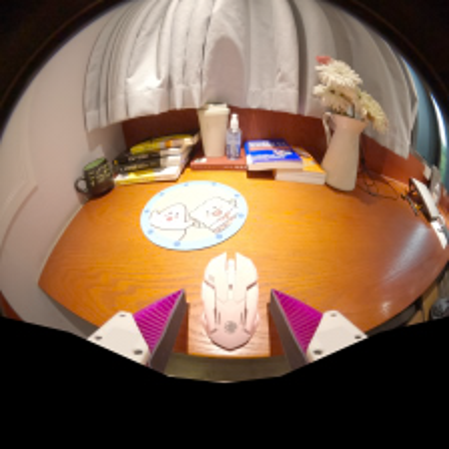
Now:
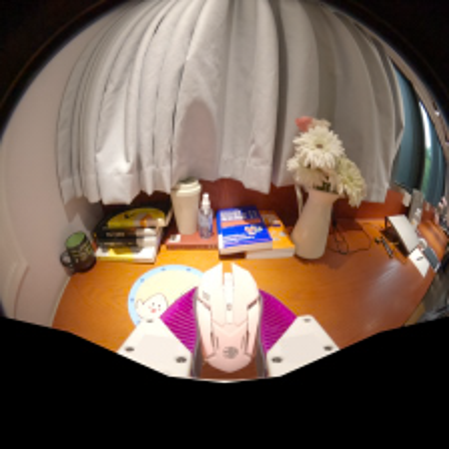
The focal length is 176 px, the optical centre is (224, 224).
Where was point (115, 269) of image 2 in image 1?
[133, 189]
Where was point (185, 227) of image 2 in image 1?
[212, 149]
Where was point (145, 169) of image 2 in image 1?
[175, 86]
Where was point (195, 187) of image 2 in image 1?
[223, 108]
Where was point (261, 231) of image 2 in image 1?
[291, 154]
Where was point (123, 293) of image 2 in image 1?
[138, 208]
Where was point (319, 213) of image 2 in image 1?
[348, 140]
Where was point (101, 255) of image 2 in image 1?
[120, 179]
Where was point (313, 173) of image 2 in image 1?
[337, 97]
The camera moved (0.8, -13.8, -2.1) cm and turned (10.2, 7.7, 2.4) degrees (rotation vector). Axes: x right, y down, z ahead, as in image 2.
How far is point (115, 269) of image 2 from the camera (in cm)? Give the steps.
Same point in image 1: (133, 189)
Lens distortion: too large to triangulate
Estimated depth ≈ 41.8 cm
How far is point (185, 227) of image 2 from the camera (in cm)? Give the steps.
Same point in image 1: (212, 149)
Lens distortion: too large to triangulate
Estimated depth ≈ 52.3 cm
